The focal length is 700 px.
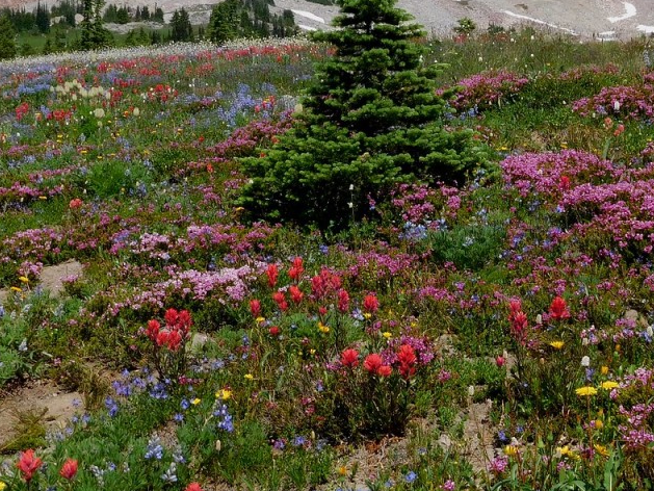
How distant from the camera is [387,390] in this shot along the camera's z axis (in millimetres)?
5292

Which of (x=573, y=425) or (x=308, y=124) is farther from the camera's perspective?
(x=308, y=124)

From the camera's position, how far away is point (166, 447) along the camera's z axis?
511 centimetres

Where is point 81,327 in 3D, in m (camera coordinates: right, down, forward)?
(-2.37, 0.79, 6.98)

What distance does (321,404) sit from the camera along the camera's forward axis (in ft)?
17.5

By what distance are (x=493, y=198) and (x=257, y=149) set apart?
4.29 m

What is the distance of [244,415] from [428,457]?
1.50 m

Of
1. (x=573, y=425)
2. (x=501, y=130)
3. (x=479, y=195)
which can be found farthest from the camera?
(x=501, y=130)

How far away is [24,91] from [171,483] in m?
17.1

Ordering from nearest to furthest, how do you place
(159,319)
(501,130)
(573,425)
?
(573,425) < (159,319) < (501,130)

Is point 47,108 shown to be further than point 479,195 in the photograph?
Yes

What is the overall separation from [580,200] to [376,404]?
14.2ft

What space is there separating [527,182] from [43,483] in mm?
6729

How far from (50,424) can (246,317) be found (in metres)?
2.00

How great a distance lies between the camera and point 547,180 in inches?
352

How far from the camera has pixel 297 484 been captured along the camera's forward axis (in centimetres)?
472

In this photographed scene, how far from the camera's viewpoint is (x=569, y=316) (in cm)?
614

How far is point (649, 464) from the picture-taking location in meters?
4.11

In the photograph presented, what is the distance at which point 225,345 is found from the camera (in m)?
6.48

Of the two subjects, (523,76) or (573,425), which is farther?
(523,76)

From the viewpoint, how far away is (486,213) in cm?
849

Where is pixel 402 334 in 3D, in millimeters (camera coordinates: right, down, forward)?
(697, 802, 6255)

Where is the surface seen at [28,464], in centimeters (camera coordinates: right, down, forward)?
(-165, 122, 402)
